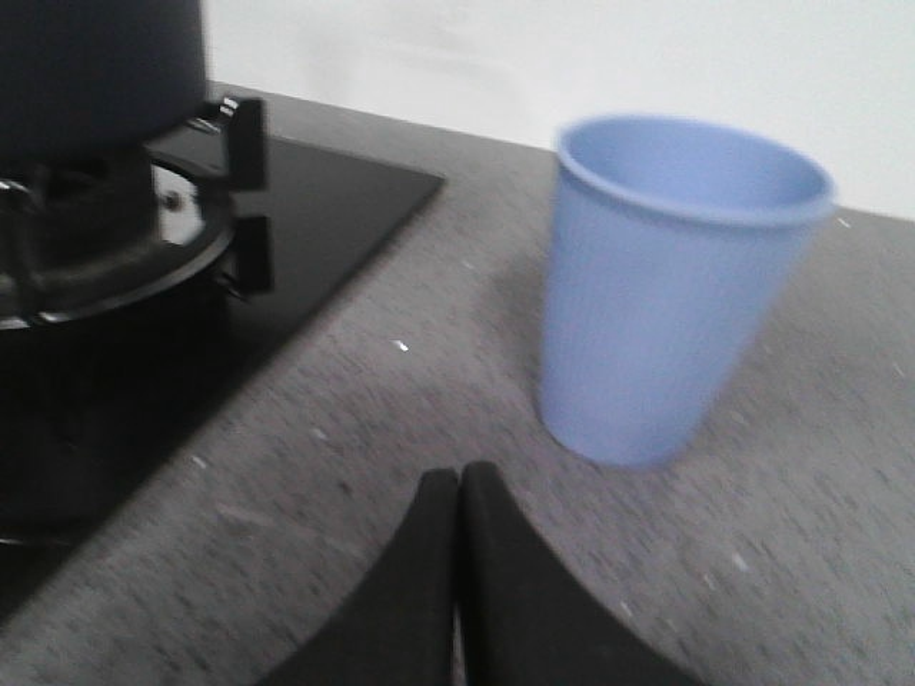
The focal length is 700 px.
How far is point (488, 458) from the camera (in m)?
0.250
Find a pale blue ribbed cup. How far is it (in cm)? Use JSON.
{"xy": [684, 220], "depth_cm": 17.8}
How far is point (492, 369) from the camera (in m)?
0.295
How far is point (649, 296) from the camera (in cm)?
19.2
